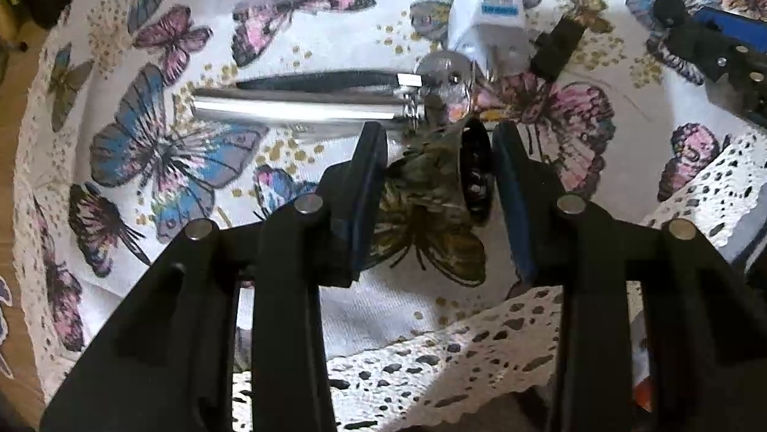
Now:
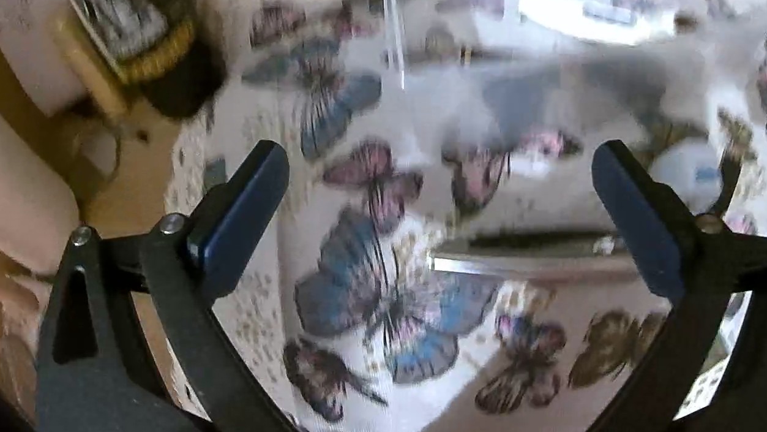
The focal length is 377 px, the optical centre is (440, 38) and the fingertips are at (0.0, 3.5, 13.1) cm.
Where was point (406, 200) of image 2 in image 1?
[193, 52]
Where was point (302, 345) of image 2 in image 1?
[87, 191]
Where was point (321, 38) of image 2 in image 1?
out of view
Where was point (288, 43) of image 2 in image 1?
out of view
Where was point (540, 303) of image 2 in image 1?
[305, 157]
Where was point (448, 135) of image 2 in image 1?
out of view
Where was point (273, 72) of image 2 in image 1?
out of view
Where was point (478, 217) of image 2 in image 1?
[252, 65]
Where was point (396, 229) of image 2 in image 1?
[179, 79]
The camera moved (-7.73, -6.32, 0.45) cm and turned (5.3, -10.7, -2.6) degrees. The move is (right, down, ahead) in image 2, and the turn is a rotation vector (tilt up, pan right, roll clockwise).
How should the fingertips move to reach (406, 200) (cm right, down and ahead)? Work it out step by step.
In image 1: (193, 52)
Lens distortion: too large to triangulate
Depth ~ 17.8 cm
Right of the camera ~ -1.7 cm
Down from the camera ~ 8.2 cm
From the fingertips = (right, down, depth) - fingertips = (-1.7, 8.2, 17.8) - (0.0, 3.5, 13.1) = (-1.7, 4.7, 4.7) cm
Would the fingertips close on that exact spot? no
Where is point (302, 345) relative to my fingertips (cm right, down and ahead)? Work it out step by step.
In image 1: (87, 191)
Lens distortion: too large to triangulate
Depth ~ 11.6 cm
Right of the camera ~ -6.1 cm
Down from the camera ~ 13.5 cm
From the fingertips = (right, down, depth) - fingertips = (-6.1, 13.5, 11.6) - (0.0, 3.5, 13.1) = (-6.1, 10.0, -1.5) cm
Would the fingertips close on that exact spot? no
